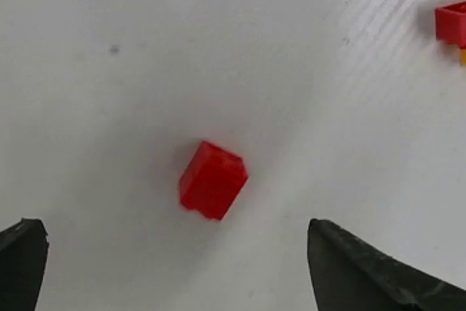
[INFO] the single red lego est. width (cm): 2.0
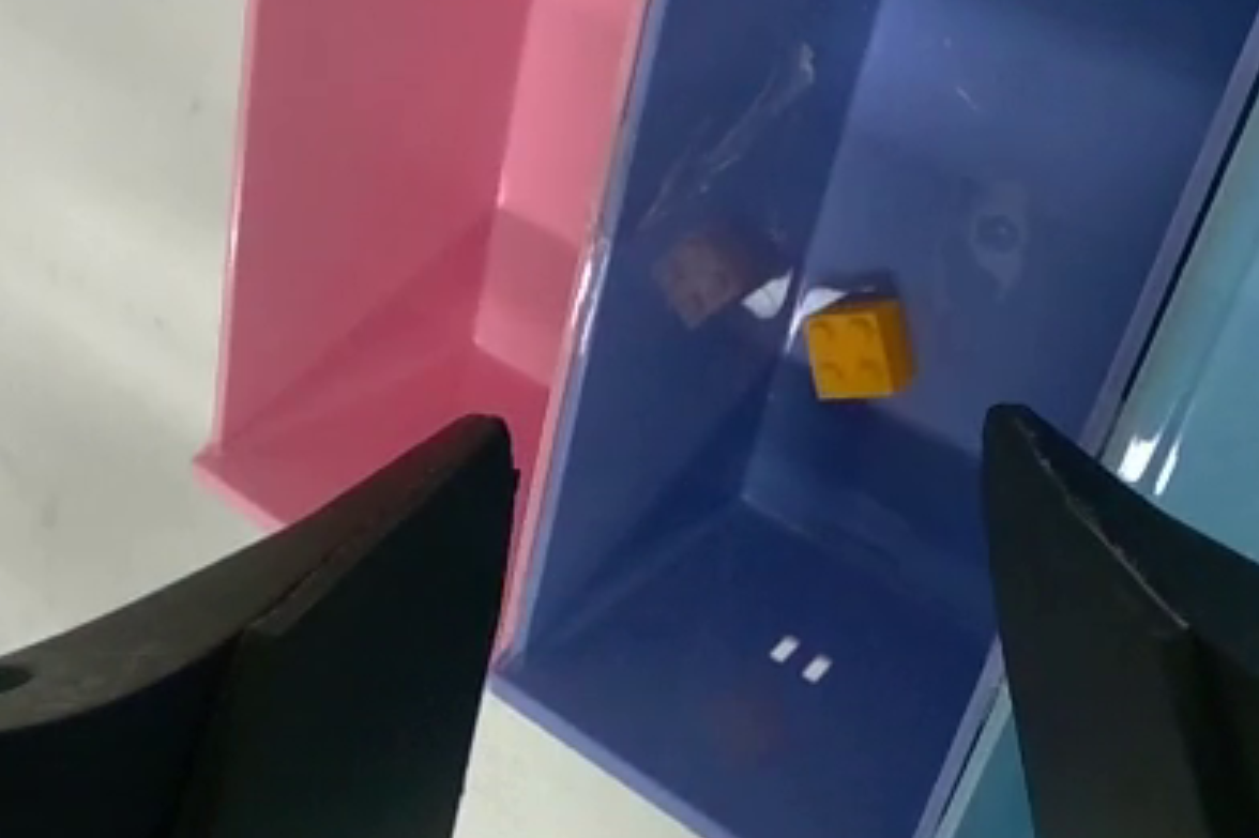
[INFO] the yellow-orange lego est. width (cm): 1.9
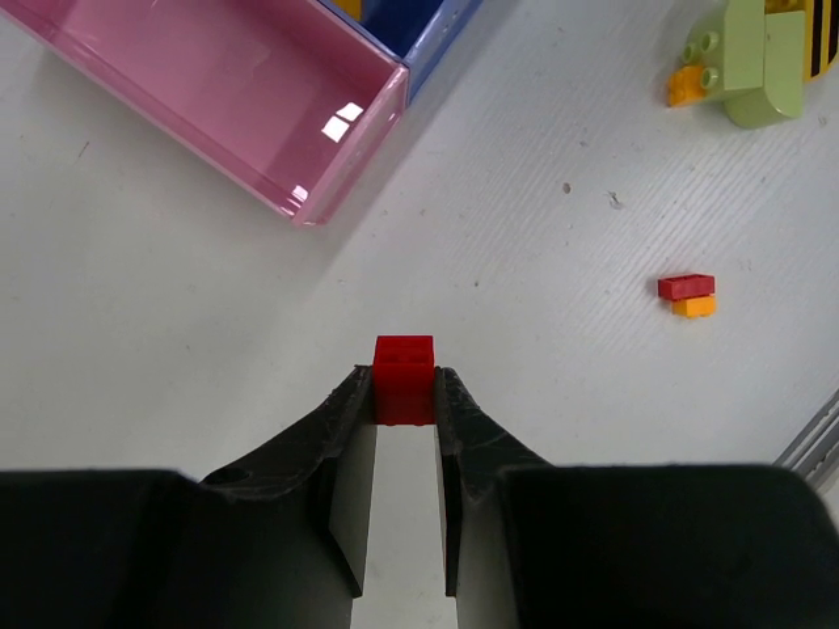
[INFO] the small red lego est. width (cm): 1.6
